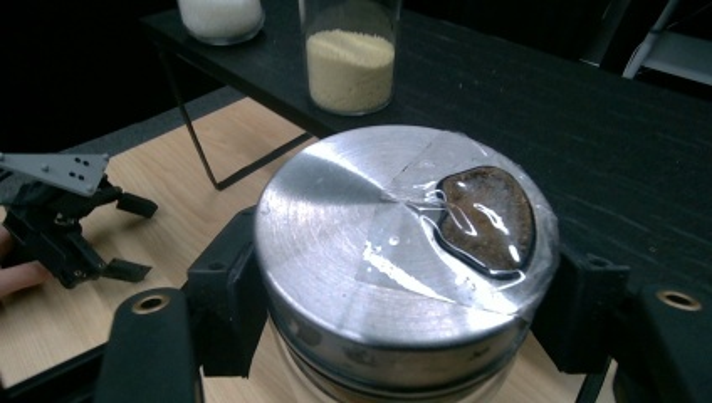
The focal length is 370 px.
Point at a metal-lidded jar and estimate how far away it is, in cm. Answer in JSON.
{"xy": [407, 234], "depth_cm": 7.3}
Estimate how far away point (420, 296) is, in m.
0.064
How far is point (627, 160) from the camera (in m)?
0.199
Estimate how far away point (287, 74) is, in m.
0.258
